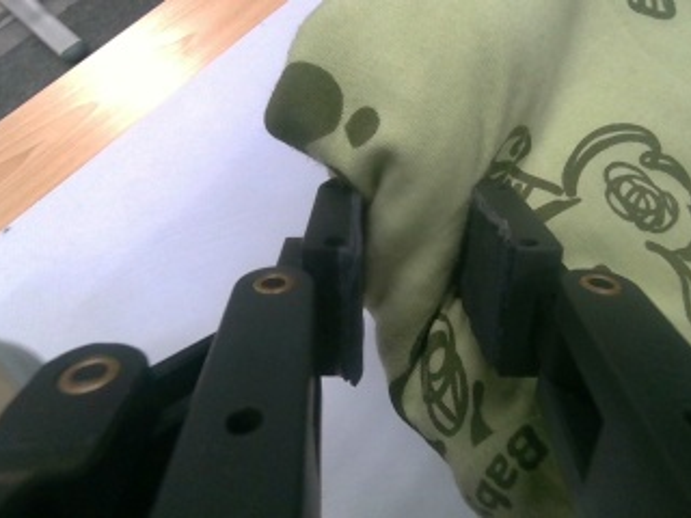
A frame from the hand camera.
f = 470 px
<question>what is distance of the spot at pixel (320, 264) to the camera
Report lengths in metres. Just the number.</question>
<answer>0.081</answer>
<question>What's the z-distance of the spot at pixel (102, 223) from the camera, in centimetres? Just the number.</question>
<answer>26.9</answer>
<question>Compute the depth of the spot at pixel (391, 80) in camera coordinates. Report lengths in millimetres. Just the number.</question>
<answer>88</answer>
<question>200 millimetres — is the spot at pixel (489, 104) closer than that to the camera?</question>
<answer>Yes</answer>
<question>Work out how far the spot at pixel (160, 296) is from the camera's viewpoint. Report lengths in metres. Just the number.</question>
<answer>0.247</answer>
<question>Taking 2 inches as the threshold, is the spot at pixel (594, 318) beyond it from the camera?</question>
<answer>Yes</answer>
